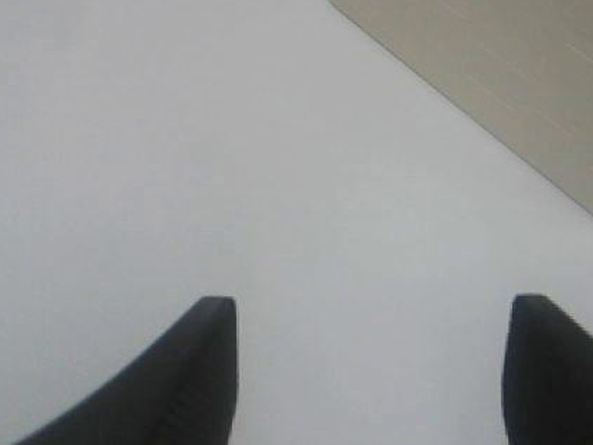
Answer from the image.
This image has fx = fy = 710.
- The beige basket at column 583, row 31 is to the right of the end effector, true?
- yes
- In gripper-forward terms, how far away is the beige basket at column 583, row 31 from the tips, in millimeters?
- 241 mm
